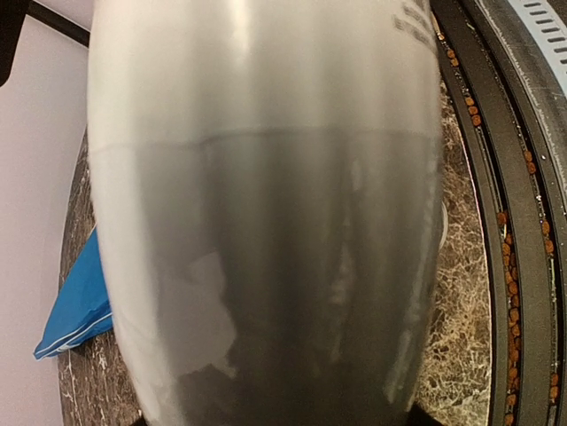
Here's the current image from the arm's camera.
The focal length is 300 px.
What distance separates the point at [19, 200] from the camera (centimeters)? Roughly is fine.

Relative to the camera, the point at [19, 200] sits at a depth of 50 centimetres.

I'm trying to figure out if the point at [473, 261] or the point at [118, 403] is closer to the camera. Which?

Checking the point at [473, 261] against the point at [118, 403], the one with less depth is the point at [473, 261].

Which lies at the greater depth: the point at [459, 83] or the point at [40, 361]?

Looking at the point at [459, 83] and the point at [40, 361], the one further back is the point at [40, 361].

